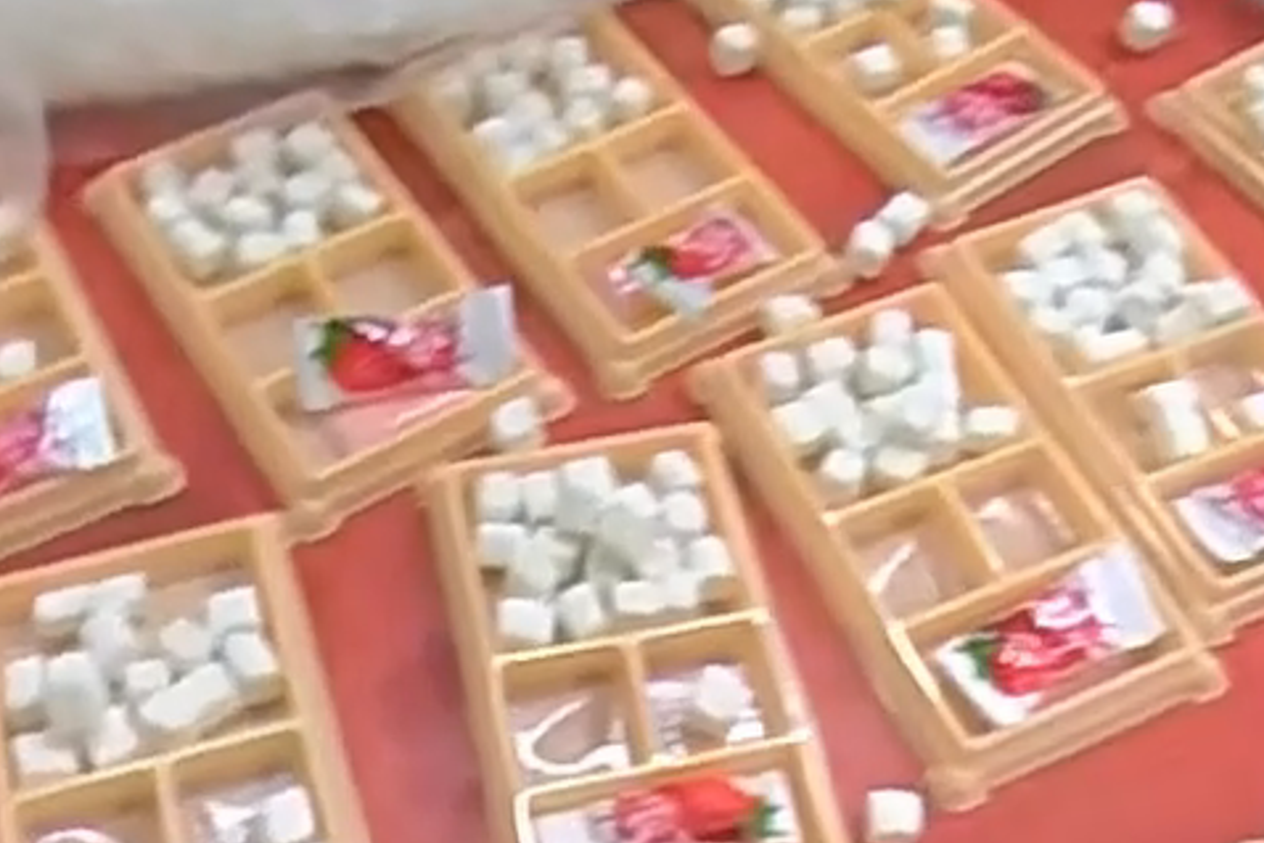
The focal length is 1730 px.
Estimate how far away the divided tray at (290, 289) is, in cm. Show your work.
Edge pixels: (193, 133), (415, 480)
Physical span ≈ 11.4 cm
Span in pixels = √((415 − 193)² + (480 − 133)²) = 412 px
Depth = focal length × physical span ÷ span in pixels = 1730 × 11.4 ÷ 412 = 47.9 cm
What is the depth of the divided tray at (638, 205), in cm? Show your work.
Edge pixels: (498, 47), (728, 344)
Physical span ≈ 11.0 cm
Span in pixels = √((728 − 498)² + (344 − 47)²) = 376 px
Depth = focal length × physical span ÷ span in pixels = 1730 × 11.0 ÷ 376 = 50.6 cm
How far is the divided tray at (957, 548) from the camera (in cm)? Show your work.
Edge pixels: (831, 315), (1090, 747)
Physical span ≈ 13.0 cm
Span in pixels = √((1090 − 831)² + (747 − 315)²) = 504 px
Depth = focal length × physical span ÷ span in pixels = 1730 × 13.0 ÷ 504 = 44.6 cm
